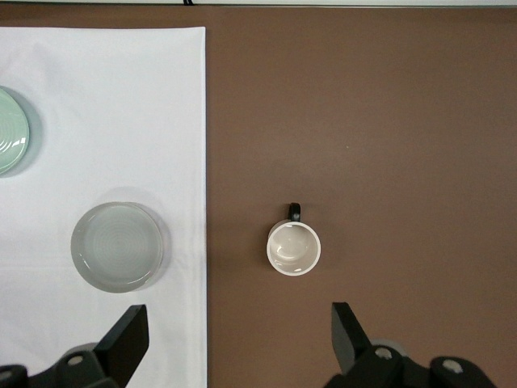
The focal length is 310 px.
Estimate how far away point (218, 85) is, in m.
0.622
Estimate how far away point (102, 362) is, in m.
0.110
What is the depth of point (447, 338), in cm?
63.5
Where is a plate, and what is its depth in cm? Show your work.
Location: (115, 246)
Endpoints: (71, 247), (161, 247)
Span in pixels = 161 - 71 = 90 px
True span: about 18.4 cm
Distance = focal length * true span / span in pixels = 310 * 18.4 / 90 = 63.4 cm
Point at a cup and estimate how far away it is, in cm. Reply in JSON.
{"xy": [293, 242], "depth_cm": 62.7}
